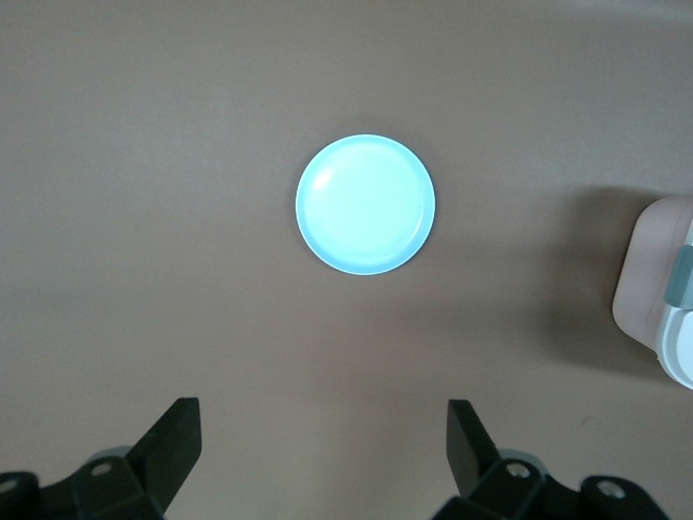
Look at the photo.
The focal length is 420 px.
Input: How far to the side of the end effector does the light blue plate at (364, 195) lie in inches? No need to be exact.
Output: right by 1 inch
